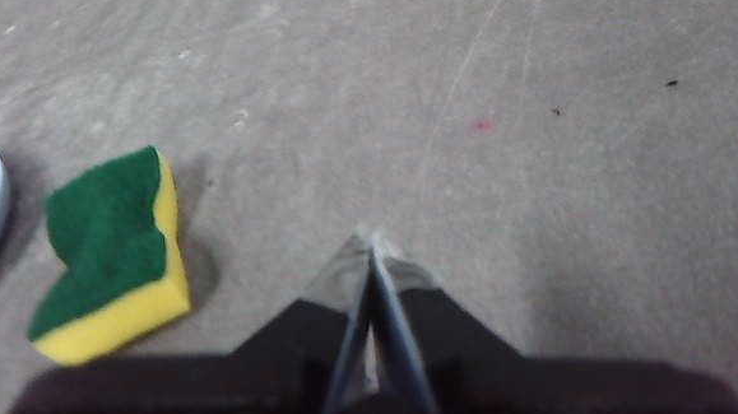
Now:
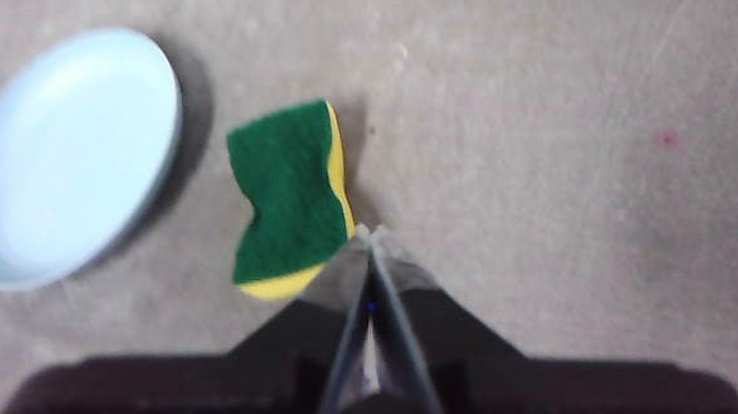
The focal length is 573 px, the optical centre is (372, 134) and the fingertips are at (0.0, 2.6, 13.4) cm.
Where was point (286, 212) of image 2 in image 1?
[98, 249]
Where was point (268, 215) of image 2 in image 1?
[78, 259]
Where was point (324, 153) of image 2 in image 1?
[150, 193]
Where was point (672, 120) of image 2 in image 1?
[483, 109]
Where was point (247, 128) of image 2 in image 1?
[68, 185]
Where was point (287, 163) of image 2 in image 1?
[106, 205]
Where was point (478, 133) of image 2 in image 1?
[313, 159]
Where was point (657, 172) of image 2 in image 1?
[474, 151]
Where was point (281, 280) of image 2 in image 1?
[83, 321]
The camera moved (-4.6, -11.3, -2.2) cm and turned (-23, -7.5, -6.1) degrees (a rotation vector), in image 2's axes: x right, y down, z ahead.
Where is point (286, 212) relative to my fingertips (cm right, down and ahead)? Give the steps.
Match in image 1: (98, 249)
Lens distortion: small
With the camera's turn undone = (98, 249) rotated by (23, 7.5, 6.1) degrees = (186, -9)
Parallax in y = -9 - 212 = -221 px
Pixels from centre = -9 - 134 = -143 px
Depth = (focal length * move down - pixels from centre * move ahead) / parallax = (573 * (-11.3) - (-143) * (-2.2)) / (-221) = (-6474.9 - 314.6) / (-221) = -6789.5 / (-221) = 30.7 cm
Right of the camera = (x - centre x) * depth / focal length = (286 - 372) * 30.7 / 573 = -4.6 cm
Down from the camera = (y - centre y) * depth / focal length = (212 - 134) * 30.7 / 573 = 4.2 cm
From the fingertips = (right, down, depth) - fingertips = (-4.6, 4.2, 30.7) - (0.0, 2.6, 13.4) = (-4.6, 1.6, 17.3) cm
Would closing now pinch that exact spot? no
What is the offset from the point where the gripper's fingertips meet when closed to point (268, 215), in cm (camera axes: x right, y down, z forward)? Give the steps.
Match in image 1: (78, 259)
Lens distortion: small
With the camera's turn undone = (78, 259) rotated by (23, 7.5, 6.1) degrees = (168, -1)
Parallax in y = -1 - 215 = -216 px
Pixels from centre = -1 - 134 = -135 px
Depth = (focal length * move down - pixels from centre * move ahead) / parallax = (573 * (-11.3) - (-135) * (-2.2)) / (-216) = (-6474.9 - 297) / (-216) = -6771.9 / (-216) = 31.4 cm
Right of the camera = (x - centre x) * depth / focal length = (268 - 372) * 31.4 / 573 = -5.7 cm
Down from the camera = (y - centre y) * depth / focal length = (215 - 134) * 31.4 / 573 = 4.4 cm
From the fingertips = (right, down, depth) - fingertips = (-5.7, 4.4, 31.4) - (0.0, 2.6, 13.4) = (-5.7, 1.8, 18.0) cm
Would closing now pinch that exact spot? no
